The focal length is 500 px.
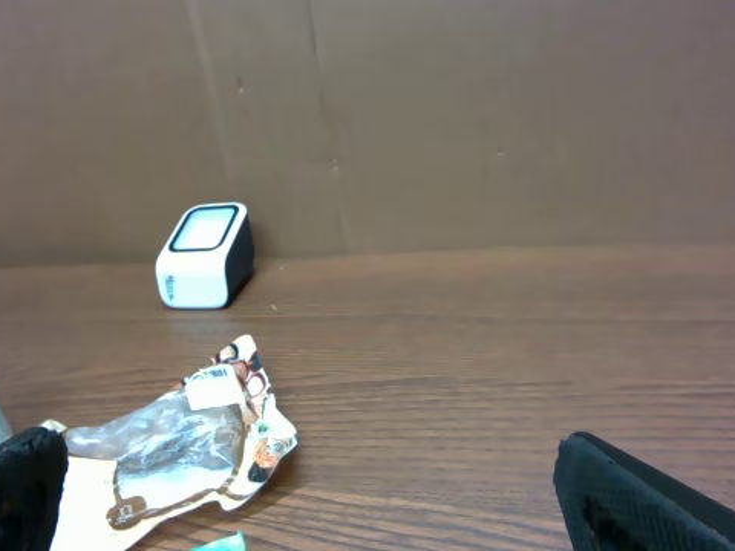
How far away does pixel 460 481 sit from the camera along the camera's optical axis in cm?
31.4

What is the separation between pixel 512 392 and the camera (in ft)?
1.254

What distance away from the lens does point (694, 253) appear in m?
0.548

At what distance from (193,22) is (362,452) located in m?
0.513

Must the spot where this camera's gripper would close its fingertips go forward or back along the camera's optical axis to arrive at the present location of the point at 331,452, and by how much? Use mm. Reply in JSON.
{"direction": "forward", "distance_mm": 251}

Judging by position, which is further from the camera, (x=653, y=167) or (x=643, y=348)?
(x=653, y=167)

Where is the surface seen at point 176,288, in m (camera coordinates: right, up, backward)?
(-0.219, -0.015, -0.551)

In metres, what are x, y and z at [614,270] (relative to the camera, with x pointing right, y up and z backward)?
(0.252, 0.005, -0.534)

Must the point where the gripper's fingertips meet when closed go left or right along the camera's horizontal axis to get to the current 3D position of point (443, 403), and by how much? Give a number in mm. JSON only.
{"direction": "right", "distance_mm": 65}

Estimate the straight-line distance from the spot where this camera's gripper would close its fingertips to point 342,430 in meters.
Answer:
0.280

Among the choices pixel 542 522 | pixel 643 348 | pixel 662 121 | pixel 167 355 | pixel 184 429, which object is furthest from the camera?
pixel 662 121

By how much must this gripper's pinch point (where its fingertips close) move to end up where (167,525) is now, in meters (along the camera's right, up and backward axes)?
(-0.117, -0.123, -0.206)

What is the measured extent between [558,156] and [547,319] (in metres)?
0.197

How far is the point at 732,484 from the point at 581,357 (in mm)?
131

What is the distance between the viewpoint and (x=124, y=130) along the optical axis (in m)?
0.641

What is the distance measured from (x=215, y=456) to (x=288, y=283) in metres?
0.294

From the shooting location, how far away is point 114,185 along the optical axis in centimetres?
68.2

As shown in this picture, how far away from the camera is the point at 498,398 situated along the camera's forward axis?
14.90 inches

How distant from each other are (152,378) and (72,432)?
0.357 ft

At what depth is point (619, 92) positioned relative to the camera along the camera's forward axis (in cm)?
52.2

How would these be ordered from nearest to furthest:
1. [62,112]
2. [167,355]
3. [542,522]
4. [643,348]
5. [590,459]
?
[590,459] → [542,522] → [643,348] → [167,355] → [62,112]

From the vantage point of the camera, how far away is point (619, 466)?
0.080 m

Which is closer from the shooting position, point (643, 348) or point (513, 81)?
point (643, 348)

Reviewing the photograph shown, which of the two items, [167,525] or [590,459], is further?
[167,525]

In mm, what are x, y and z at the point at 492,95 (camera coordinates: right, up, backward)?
(132, 192, -543)

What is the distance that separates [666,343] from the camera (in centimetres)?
41.7

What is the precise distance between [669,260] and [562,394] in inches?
10.14
